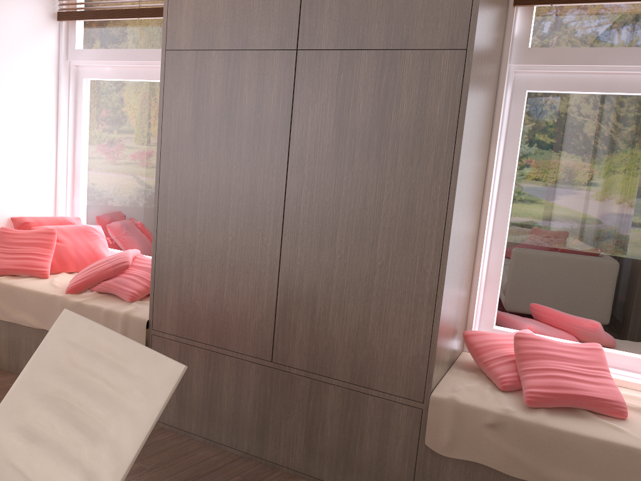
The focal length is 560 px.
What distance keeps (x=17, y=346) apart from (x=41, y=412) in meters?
1.60

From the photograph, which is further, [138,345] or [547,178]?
[547,178]

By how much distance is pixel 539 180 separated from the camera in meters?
2.56

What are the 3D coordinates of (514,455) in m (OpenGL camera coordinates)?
(0.69, -0.77, -1.98)

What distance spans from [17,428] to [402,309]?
54.4 inches

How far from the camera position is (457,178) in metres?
2.01

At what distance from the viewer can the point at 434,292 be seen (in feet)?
6.83

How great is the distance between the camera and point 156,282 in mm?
2671

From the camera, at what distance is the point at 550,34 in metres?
2.43

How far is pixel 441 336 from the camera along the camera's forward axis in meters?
2.14

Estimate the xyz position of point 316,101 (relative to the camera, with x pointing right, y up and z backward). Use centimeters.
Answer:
(-2, 56, -222)

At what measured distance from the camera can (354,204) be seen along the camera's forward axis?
7.18ft

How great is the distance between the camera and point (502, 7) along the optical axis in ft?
7.64

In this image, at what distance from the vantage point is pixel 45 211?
12.2 ft

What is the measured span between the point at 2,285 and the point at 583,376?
299 cm

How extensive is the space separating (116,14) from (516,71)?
7.73 ft

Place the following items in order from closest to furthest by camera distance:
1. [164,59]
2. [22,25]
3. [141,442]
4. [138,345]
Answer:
[141,442]
[138,345]
[164,59]
[22,25]

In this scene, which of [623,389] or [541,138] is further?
[541,138]

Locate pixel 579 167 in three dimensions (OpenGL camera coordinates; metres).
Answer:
(1.16, 0.33, -2.48)

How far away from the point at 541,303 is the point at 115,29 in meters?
2.98

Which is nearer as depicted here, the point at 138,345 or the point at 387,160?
the point at 138,345

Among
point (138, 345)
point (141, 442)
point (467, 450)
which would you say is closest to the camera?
point (141, 442)

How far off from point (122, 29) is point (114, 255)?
144 cm
